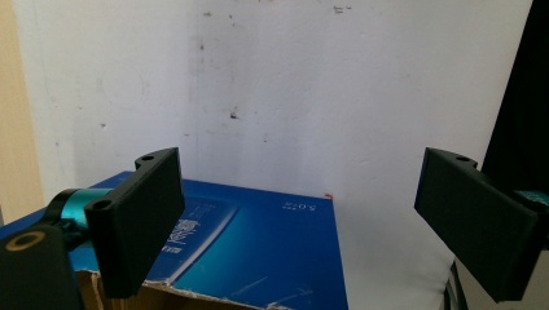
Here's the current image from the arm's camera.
Which is at less depth: the spot at pixel (8, 134) or the spot at pixel (501, 258)?
spot at pixel (501, 258)

Give me the range from the camera to the spot at pixel (493, 54). Measure in mm. Just the number.
255

how far away is the spot at pixel (427, 229) from the camera in this shot
Measure in mm. Just the number.
307

Depth to the spot at pixel (430, 48), please. Measure in mm. Just the number.
259

How far away does the spot at pixel (259, 85) sit from the point where this was shot? Measure in mm. Just the number.
286

Find the depth of the spot at pixel (442, 284). Measure in mm. Just the number.
324

